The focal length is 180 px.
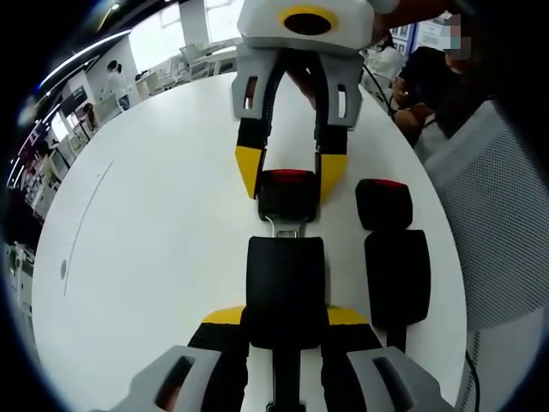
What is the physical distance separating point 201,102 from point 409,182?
1.418ft

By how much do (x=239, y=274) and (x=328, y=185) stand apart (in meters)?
0.106

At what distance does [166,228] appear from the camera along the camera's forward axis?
0.536ft

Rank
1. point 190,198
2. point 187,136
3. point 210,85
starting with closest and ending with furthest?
point 190,198, point 187,136, point 210,85

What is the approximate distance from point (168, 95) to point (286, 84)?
399 millimetres

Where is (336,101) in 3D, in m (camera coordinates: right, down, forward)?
(0.041, -0.090, 0.115)

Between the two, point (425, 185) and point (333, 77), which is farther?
point (425, 185)

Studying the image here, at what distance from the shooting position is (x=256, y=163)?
0.468 feet

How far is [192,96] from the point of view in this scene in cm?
35.9

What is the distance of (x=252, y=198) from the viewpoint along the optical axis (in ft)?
0.538

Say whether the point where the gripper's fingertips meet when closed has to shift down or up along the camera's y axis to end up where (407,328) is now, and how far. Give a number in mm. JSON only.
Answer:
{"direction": "down", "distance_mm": 38}

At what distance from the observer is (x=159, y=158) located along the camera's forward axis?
0.223m

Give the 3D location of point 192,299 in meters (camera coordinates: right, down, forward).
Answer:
(-0.077, 0.069, 0.130)

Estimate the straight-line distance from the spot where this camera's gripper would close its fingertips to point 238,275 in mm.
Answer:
49

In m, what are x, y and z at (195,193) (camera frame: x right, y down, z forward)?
(-0.097, -0.028, 0.184)

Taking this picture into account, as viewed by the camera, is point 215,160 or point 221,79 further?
point 221,79

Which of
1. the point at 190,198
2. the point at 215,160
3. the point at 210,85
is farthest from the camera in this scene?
the point at 210,85

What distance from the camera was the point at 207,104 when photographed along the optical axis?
311mm

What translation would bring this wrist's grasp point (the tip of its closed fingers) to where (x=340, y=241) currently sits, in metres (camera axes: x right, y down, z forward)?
(0.047, -0.038, 0.038)

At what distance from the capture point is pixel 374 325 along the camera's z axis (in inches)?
4.25

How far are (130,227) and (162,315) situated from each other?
11.7 cm

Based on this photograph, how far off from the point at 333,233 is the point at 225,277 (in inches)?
3.98

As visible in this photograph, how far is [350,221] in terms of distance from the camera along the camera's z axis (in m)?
0.164

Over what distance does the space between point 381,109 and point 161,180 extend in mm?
423

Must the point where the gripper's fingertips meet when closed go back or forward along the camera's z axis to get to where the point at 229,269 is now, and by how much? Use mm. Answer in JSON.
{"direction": "forward", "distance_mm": 28}

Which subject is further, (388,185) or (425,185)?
(425,185)

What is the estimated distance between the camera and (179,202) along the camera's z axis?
0.179 metres
